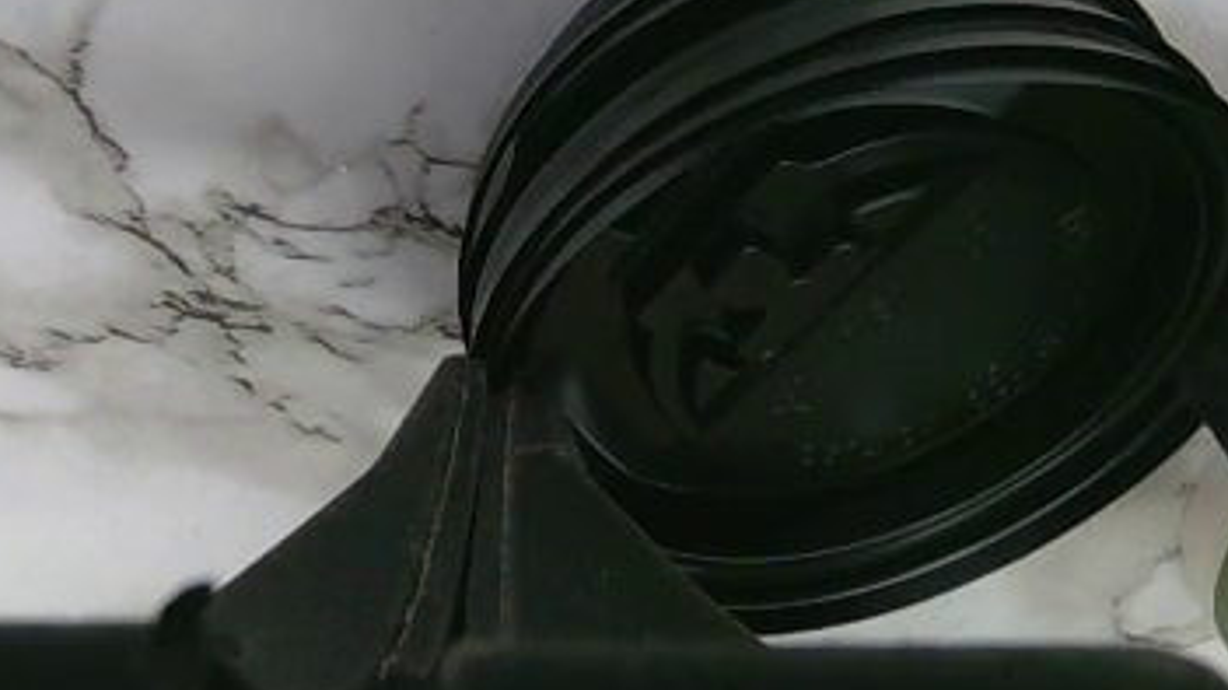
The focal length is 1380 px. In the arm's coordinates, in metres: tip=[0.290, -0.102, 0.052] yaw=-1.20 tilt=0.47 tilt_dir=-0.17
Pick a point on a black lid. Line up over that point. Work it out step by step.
Black lid: at (865, 218)
Spot straight below the gripper: (428, 228)
Gap right in the picture ≈ 0.044 m
Gap up in the picture ≈ 0.015 m
Picture right, in the arm's axes = (cos(yaw), sin(yaw)) = (cos(-1.20), sin(-1.20)) = (0.362, -0.932)
Picture up, in the arm's axes = (-sin(yaw), cos(yaw)) = (0.932, 0.362)
Move = gap right · picture right + gap up · picture up = 0.044 · (0.362, -0.932) + 0.015 · (0.932, 0.362) = (0.030, -0.036) m
Goal = tip + move = (0.290, -0.102) + (0.030, -0.036) = (0.320, -0.138) m
Length of the move = √(0.030² + (-0.036)²) = 0.047 m
Lined up to begin with (within 0.02 m)? 0.047 ≥ 0.02, so no
